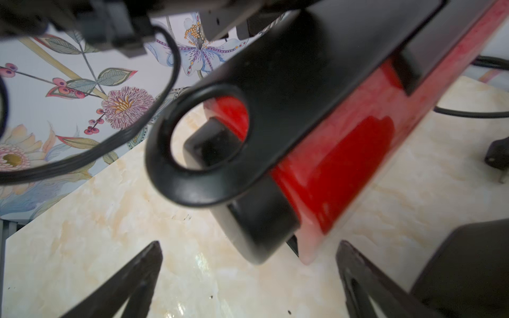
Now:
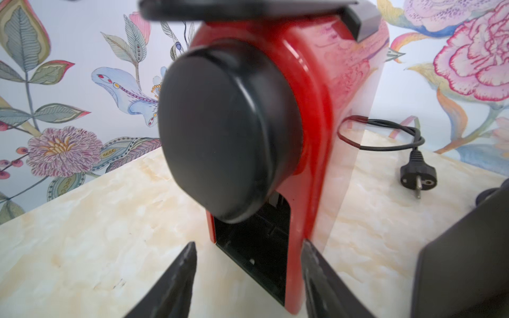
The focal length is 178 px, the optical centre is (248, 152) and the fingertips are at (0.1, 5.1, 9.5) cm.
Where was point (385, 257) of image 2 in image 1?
[411, 229]
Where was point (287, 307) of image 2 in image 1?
[300, 260]
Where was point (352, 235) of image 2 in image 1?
[382, 204]
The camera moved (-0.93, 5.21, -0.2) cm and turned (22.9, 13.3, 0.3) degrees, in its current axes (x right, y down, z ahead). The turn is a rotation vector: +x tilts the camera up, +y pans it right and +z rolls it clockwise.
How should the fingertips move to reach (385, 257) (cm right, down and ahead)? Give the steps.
In image 1: (411, 229)
Lens distortion: small
Without the rotation = (411, 229) rotated by (-22.9, -13.3, -0.3) degrees = (380, 309)
Shift in y = 309 − 257 = 52 px
Pixels from centre = 309 − 152 = 157 px
Depth = (focal length × move down − pixels from centre × move ahead) ÷ shift = (178 × 5.21 − 157 × (-0.2)) ÷ 52 = (927.38 − (-31.4)) ÷ 52 = 958.78 ÷ 52 = 18.4 cm
Right of the camera ≈ 14.2 cm
Down from the camera ≈ 10.2 cm
From the fingertips = (right, down, depth) − fingertips = (14.2, 10.2, 18.4) − (0.1, 5.1, 9.5) = (14.1, 5.1, 8.9) cm
Between the fingers? no
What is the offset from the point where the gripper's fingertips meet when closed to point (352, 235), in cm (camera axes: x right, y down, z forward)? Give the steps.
In image 1: (382, 204)
Lens distortion: small
Without the rotation = (382, 204) rotated by (-22.9, -13.3, -0.3) degrees = (346, 280)
Shift in y = 280 − 235 = 45 px
Pixels from centre = 280 − 152 = 128 px
Depth = (focal length × move down − pixels from centre × move ahead) ÷ shift = (178 × 5.21 − 128 × (-0.2)) ÷ 45 = (927.38 − (-25.6)) ÷ 45 = 952.98 ÷ 45 = 21.2 cm
Right of the camera ≈ 12.4 cm
Down from the camera ≈ 9.2 cm
From the fingertips = (right, down, depth) − fingertips = (12.4, 9.2, 21.2) − (0.1, 5.1, 9.5) = (12.3, 4.1, 11.7) cm
Between the fingers? no
